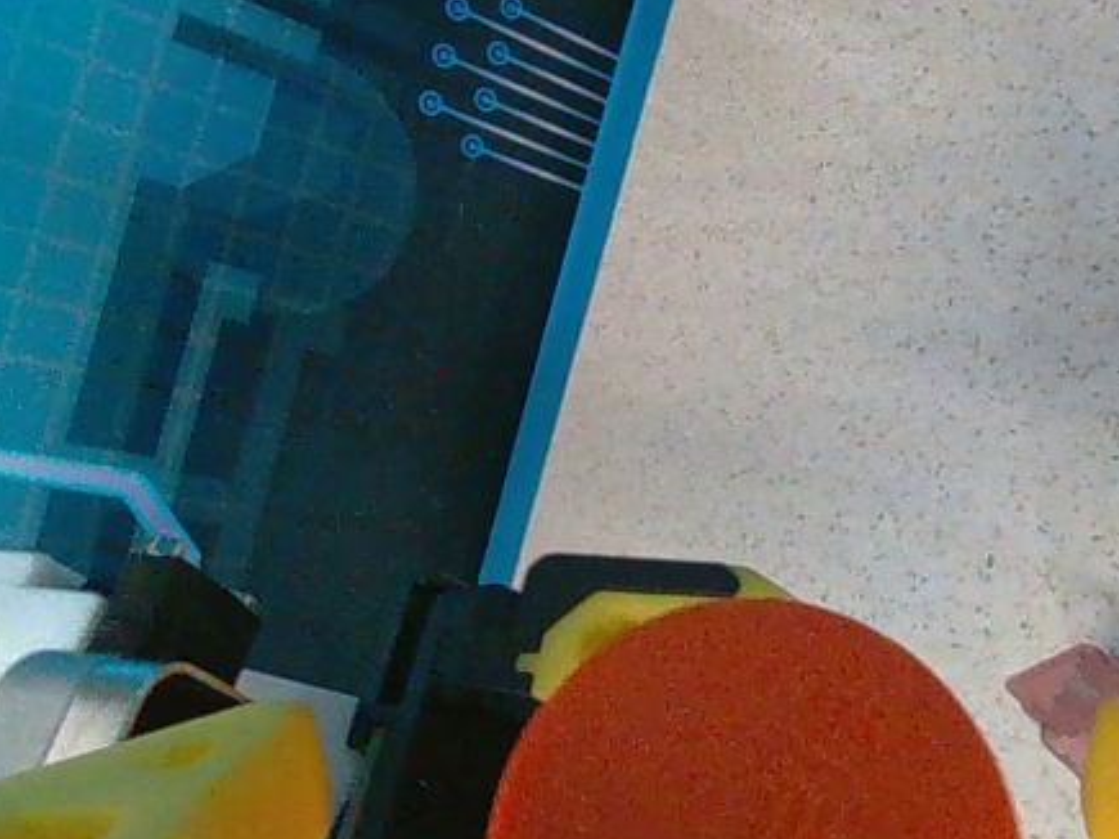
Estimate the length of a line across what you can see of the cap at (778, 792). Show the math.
Physical span ≈ 4.3 cm
Opposite edges: (500, 792), (1007, 792)
Span in the image = 1007 − 500 = 507 px
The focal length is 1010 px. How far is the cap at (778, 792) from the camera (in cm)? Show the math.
Distance from the camera = focal length × physical span ÷ span in the image = 1010 × 4.3 ÷ 507 = 8.6 cm
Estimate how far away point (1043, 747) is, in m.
0.37
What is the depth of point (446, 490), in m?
0.78
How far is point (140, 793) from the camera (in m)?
0.07
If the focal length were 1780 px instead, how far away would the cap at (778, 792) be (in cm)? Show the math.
Distance from the camera = focal length × physical span ÷ span in the image = 1780 × 4.3 ÷ 507 = 15.1 cm
